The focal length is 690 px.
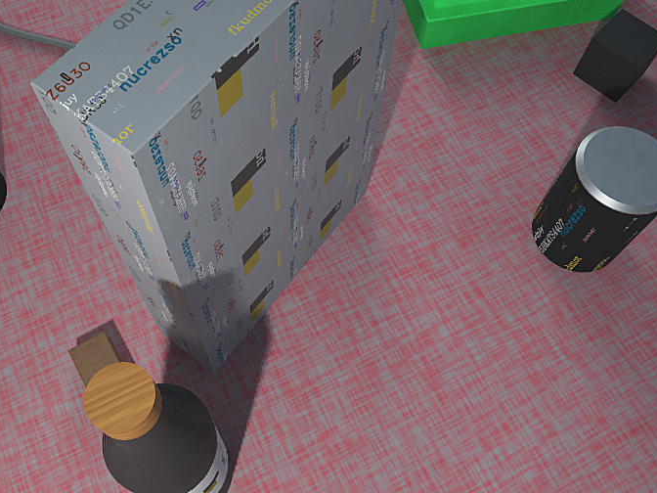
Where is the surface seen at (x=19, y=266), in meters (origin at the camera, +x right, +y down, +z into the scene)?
(-0.254, 0.016, 0.561)

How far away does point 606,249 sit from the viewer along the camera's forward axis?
1.768 feet

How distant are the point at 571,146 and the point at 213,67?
1.481 feet

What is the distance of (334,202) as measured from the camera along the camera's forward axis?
1.769ft

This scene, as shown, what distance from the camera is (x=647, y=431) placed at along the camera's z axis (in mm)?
528

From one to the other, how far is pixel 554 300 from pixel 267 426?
254 millimetres

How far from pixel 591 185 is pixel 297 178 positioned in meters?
0.213

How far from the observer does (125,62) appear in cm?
27.6

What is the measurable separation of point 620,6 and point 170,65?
573 millimetres

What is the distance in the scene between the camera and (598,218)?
0.504 meters

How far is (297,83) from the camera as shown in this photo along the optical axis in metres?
0.348

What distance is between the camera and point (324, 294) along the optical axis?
56.3cm

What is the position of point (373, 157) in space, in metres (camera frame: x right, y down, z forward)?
(0.041, -0.080, 0.623)

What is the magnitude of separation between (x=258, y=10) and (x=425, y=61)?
1.350ft

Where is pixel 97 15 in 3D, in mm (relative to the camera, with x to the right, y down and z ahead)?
(-230, -230, 681)

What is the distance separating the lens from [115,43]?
0.279 m

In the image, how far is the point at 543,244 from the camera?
22.70 inches

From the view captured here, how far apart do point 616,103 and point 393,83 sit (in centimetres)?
21.2
